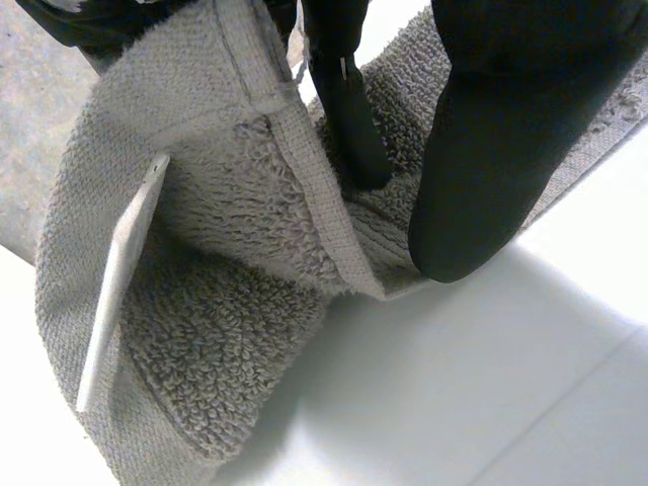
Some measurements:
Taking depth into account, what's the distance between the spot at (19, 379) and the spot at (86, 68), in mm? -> 359 mm
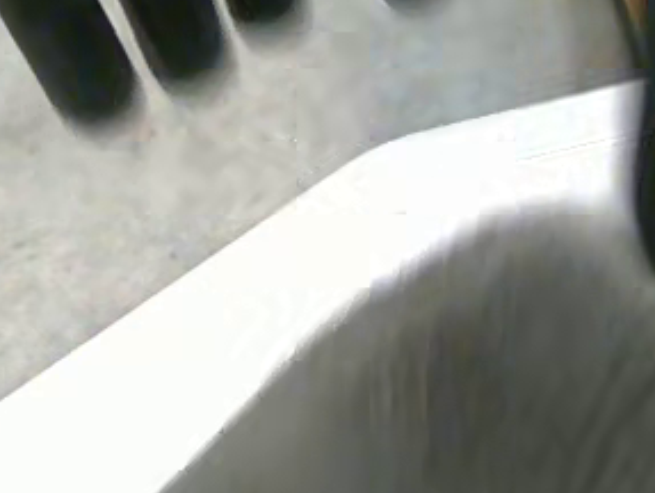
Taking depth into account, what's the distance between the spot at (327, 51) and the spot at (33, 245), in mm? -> 346 mm
